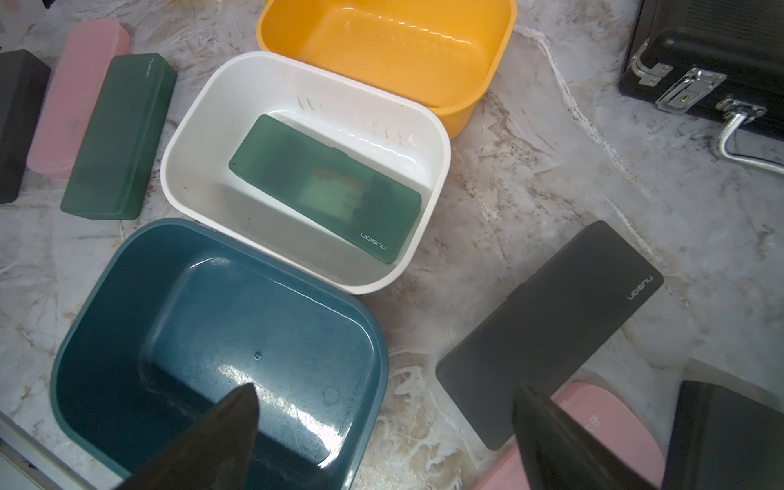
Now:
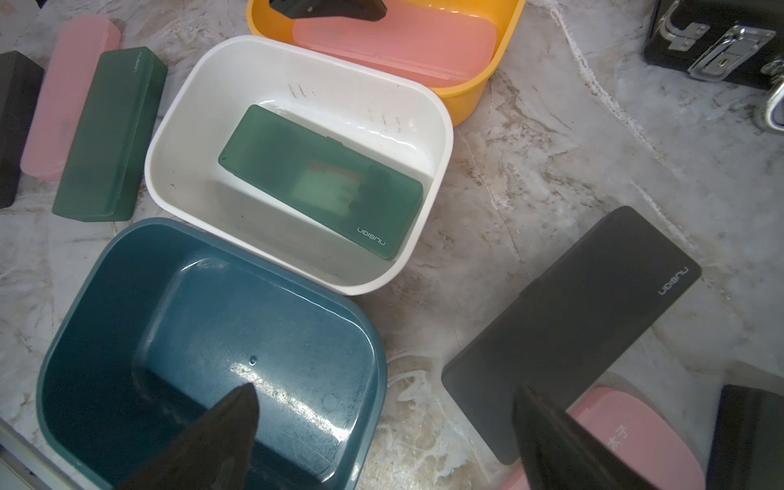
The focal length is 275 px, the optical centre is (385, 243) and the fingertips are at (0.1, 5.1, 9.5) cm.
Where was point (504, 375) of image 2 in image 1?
[492, 370]
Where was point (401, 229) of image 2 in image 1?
[401, 235]
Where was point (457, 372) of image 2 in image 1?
[450, 367]
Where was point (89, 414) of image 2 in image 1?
[100, 405]
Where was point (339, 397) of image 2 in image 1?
[339, 390]
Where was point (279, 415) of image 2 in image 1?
[282, 408]
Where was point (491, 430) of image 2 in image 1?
[480, 420]
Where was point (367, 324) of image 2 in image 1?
[372, 321]
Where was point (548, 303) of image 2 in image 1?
[532, 306]
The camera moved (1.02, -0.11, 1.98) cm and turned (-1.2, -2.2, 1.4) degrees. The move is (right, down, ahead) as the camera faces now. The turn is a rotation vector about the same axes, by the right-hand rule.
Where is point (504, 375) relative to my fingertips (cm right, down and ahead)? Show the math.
Same point in image 1: (492, 370)
Lens distortion: small
Corrected for the turn = (492, 370) rotated by (1.2, 2.2, -1.4) degrees = (506, 362)
Disparity in y = 362 − 375 = -13 px
Pixels from centre = 362 − 243 = 119 px
Depth = (focal length × move down − pixels from centre × move ahead) ÷ disparity = (275 × (-0.11) − 119 × 1.98) ÷ (-13) = (-30.25 − 235.62) ÷ (-13) = -265.87 ÷ (-13) = 20.5 cm
Right of the camera ≈ 8.8 cm
Down from the camera ≈ 9.2 cm
From the fingertips = (right, down, depth) − fingertips = (8.8, 9.2, 20.5) − (0.1, 5.1, 9.5) = (8.7, 4.1, 11.0) cm
Is that point where the fingertips would close? no
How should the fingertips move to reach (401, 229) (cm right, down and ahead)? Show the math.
Same point in image 1: (401, 235)
Lens distortion: small
Corrected for the turn = (401, 235) rotated by (1.2, 2.2, -1.4) degrees = (411, 229)
Disparity in x = 411 − 401 = 10 px
Pixels from centre = 411 − 385 = 26 px
Depth = (focal length × move right − pixels from centre × move ahead) ÷ disparity = (275 × 1.02 − 26 × 1.98) ÷ 10 = (280.5 − 51.48) ÷ 10 = 229.02 ÷ 10 = 22.9 cm
Right of the camera ≈ 1.3 cm
Down from the camera ≈ -1.0 cm
From the fingertips = (right, down, depth) − fingertips = (1.3, -1.0, 22.9) − (0.1, 5.1, 9.5) = (1.2, -6.1, 13.4) cm
Is that point where the fingertips would close? no
